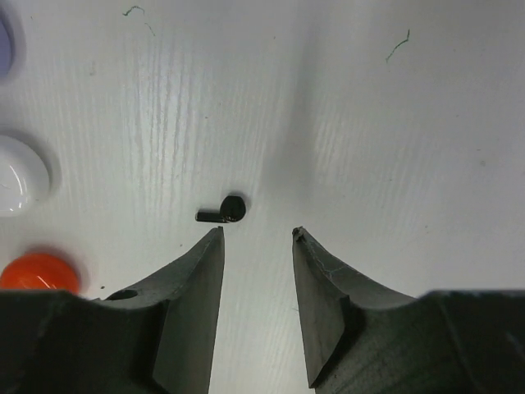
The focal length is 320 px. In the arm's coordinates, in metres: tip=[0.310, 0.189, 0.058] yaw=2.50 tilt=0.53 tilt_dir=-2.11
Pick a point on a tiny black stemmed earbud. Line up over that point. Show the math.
Tiny black stemmed earbud: at (232, 211)
Going straight down, the gripper lands at: (263, 195)
Gap right in the picture ≈ -0.018 m
Gap up in the picture ≈ -0.009 m
Picture right, in the arm's axes = (cos(yaw), sin(yaw)) = (cos(2.50), sin(2.50)) = (-0.801, 0.598)
Picture up, in the arm's axes = (-sin(yaw), cos(yaw)) = (-0.598, -0.801)
Move = gap right * picture right + gap up * picture up = -0.018 * (-0.801, 0.598) + (-0.009) * (-0.598, -0.801) = (0.020, -0.004) m
Goal = tip + move = (0.310, 0.189) + (0.020, -0.004) = (0.330, 0.185) m
Length of the move = sqrt(0.020^2 + (-0.004)^2) = 0.02040 m
Lined up to begin with (within 0.02 m)? 0.02040 >= 0.02, so no
